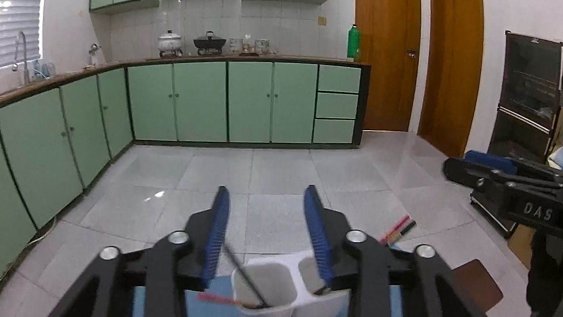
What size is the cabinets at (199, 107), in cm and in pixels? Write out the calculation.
Real span ~ 68.0 cm
Opposite edges: (199, 62), (200, 142)
Span in the image = sqrt((200 - 199)**2 + (142 - 62)**2) = 80 px
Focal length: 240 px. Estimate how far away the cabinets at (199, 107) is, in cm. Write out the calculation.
Distance from the camera = focal length * real span / span in the image = 240 * 68.0 / 80 = 204.0 cm
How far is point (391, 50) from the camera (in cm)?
225.4
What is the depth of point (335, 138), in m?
2.038
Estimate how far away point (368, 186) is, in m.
1.513
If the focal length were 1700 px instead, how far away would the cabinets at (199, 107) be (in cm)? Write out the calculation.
Distance from the camera = focal length * real span / span in the image = 1700 * 68.0 / 80 = 1445.0 cm
